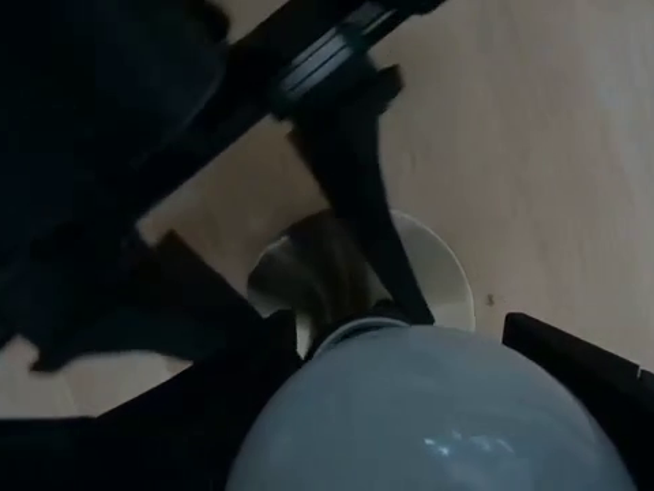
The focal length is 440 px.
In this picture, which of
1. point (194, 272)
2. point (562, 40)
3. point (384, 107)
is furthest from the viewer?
point (562, 40)

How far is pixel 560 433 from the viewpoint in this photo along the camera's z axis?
6.0 cm

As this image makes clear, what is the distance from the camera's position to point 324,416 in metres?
0.064

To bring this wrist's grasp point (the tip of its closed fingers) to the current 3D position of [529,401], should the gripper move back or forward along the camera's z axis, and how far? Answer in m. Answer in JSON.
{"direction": "back", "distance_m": 0.046}

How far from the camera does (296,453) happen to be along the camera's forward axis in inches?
2.46

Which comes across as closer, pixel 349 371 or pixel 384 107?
pixel 349 371

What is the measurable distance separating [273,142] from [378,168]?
3.26 inches

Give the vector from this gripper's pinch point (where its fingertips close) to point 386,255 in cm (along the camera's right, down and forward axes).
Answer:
(-0.2, -1.6, 1.4)

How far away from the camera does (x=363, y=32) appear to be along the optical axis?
102 mm

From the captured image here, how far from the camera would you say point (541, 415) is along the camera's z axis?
0.200 ft

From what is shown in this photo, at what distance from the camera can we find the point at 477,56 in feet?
0.602

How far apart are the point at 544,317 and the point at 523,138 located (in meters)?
0.080

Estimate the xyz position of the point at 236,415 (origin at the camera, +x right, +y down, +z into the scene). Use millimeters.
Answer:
(-14, 26, 69)

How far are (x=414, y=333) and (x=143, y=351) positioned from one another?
7.6 centimetres

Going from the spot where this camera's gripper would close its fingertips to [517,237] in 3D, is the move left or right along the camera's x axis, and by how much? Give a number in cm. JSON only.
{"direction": "right", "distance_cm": 6.6}

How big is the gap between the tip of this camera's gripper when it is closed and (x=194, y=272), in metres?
0.061

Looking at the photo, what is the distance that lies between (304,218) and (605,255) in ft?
0.445

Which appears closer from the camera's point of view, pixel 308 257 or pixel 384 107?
pixel 384 107

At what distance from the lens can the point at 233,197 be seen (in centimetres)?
19.0

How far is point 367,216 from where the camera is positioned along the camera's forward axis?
11.7 centimetres

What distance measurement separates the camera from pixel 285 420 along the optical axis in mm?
67

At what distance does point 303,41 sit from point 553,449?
0.305 feet

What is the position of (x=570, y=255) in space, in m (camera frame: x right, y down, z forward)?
(0.109, 0.005, 0.191)

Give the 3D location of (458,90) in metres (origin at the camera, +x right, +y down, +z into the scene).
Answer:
(0.056, -0.066, 0.185)

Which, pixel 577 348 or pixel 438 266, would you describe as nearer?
pixel 577 348

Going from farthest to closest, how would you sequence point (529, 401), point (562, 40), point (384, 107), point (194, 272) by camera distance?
point (562, 40) → point (194, 272) → point (384, 107) → point (529, 401)

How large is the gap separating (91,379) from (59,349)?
0.112 meters
